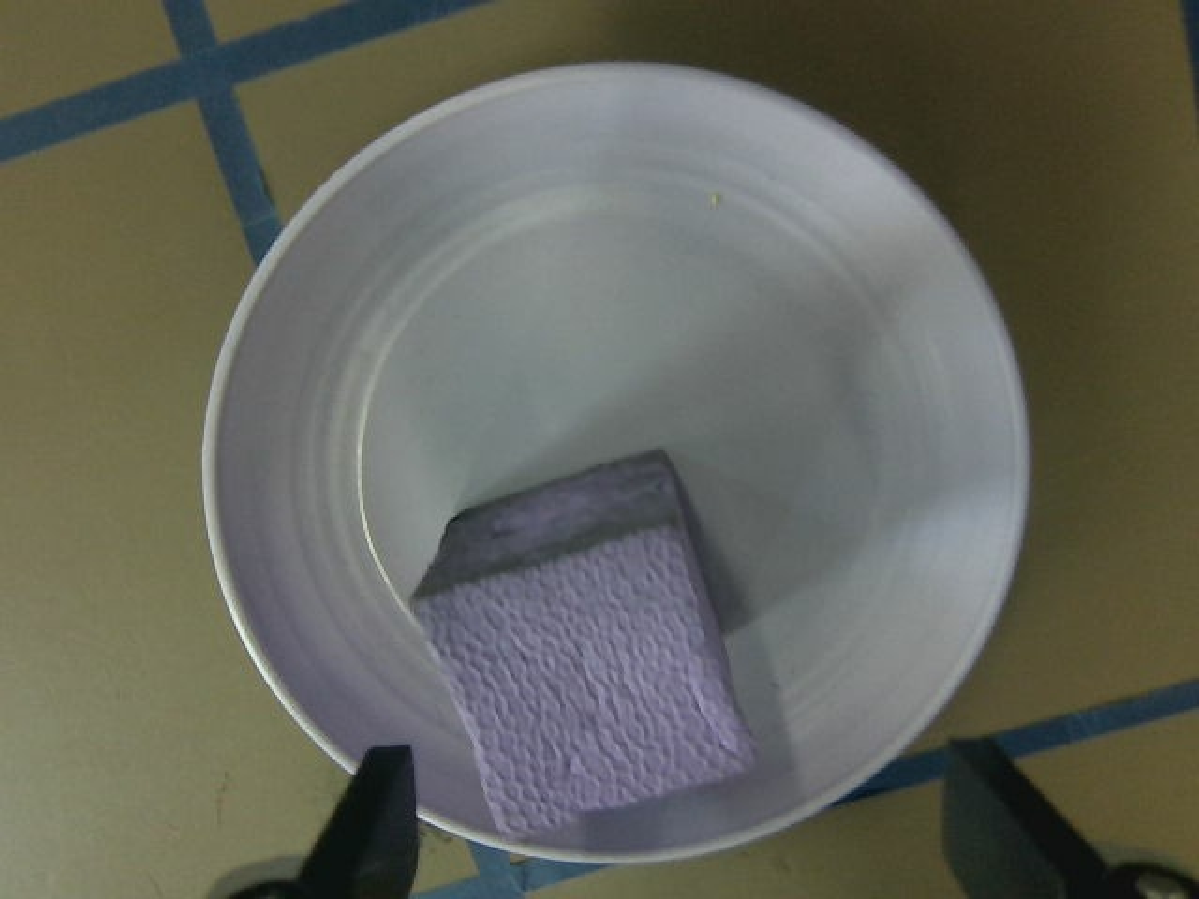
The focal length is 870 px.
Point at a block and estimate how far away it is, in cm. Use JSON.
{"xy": [591, 677], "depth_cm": 17.7}
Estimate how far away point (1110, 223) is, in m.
0.223
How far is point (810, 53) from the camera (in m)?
0.214
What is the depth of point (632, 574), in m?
0.172
